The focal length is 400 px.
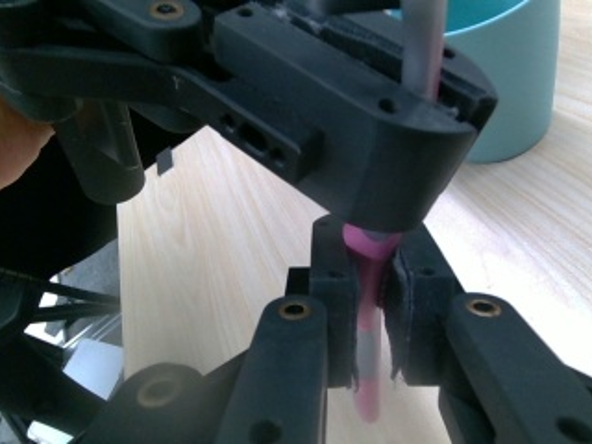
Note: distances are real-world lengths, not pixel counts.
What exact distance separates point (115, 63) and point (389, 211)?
0.183ft

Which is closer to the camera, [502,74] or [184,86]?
[184,86]

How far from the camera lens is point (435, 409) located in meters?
0.187

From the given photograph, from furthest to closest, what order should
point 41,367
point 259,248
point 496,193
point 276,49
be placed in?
point 41,367
point 259,248
point 496,193
point 276,49

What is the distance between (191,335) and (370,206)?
261 millimetres

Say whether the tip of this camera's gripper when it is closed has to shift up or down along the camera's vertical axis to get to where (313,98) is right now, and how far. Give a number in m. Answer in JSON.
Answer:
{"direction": "up", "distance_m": 0.025}

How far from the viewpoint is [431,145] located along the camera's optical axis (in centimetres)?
5.8

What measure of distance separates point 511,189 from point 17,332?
535mm

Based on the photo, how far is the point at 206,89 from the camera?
69 mm

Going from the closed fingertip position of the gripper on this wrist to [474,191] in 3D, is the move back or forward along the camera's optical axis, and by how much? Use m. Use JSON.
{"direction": "forward", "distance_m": 0.135}

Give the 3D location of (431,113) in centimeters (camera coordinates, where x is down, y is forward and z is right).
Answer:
(-1.6, 5.9, 2.0)

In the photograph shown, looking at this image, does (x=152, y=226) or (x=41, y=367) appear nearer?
(x=152, y=226)

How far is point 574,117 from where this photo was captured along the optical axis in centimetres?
24.0

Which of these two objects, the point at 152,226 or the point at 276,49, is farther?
the point at 152,226

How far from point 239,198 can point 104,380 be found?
3.437 ft

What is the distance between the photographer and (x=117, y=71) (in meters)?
0.076

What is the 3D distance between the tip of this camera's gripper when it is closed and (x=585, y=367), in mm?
134

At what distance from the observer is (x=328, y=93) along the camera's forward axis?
0.060 meters

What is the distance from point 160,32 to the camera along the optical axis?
67 millimetres

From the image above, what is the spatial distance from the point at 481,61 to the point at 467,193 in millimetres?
85

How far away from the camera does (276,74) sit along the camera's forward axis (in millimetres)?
64

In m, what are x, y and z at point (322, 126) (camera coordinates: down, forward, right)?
(-0.015, 0.064, 0.004)

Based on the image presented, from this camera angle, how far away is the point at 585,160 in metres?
0.220

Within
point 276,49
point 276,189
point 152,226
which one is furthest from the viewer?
point 152,226

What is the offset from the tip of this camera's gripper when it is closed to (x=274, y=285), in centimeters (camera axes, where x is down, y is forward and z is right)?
(3.9, 17.8, -3.3)

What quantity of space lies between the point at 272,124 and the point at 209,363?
242 mm

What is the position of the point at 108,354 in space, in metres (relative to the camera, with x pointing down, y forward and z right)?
(0.392, 1.234, -0.552)
